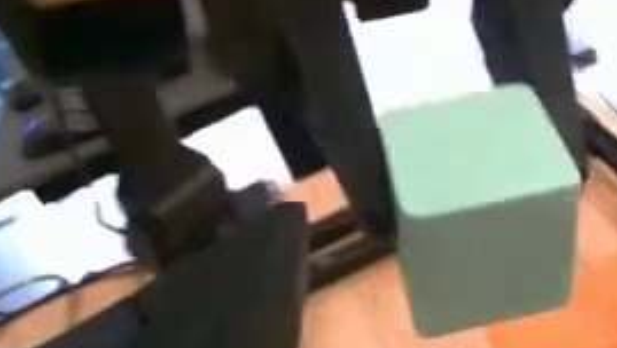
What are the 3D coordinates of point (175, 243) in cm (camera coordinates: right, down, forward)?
(-10.2, 5.4, 62.3)

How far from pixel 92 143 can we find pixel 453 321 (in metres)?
0.928

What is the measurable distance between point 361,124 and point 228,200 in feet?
1.666

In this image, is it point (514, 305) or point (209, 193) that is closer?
point (514, 305)

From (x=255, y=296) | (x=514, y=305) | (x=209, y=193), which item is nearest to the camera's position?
(x=255, y=296)

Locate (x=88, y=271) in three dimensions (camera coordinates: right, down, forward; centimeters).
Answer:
(-23.7, 10.5, 88.4)

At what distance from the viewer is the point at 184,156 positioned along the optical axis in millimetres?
613

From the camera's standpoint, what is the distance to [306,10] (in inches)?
6.17

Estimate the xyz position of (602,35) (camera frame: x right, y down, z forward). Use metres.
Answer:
(1.093, -0.513, 2.613)

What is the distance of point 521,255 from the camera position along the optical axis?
0.414ft

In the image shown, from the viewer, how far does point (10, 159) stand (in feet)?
3.492

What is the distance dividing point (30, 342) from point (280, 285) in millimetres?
786

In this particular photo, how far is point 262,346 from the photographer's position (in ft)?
0.293

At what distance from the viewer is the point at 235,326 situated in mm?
80

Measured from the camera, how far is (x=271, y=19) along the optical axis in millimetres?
159

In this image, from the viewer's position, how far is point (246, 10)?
0.164m

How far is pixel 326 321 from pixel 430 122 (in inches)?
21.05

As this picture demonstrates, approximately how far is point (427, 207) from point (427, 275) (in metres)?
0.012

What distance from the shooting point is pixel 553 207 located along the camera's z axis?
0.400ft

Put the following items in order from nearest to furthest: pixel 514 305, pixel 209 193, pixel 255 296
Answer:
pixel 255 296, pixel 514 305, pixel 209 193

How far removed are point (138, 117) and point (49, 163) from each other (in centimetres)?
47.3
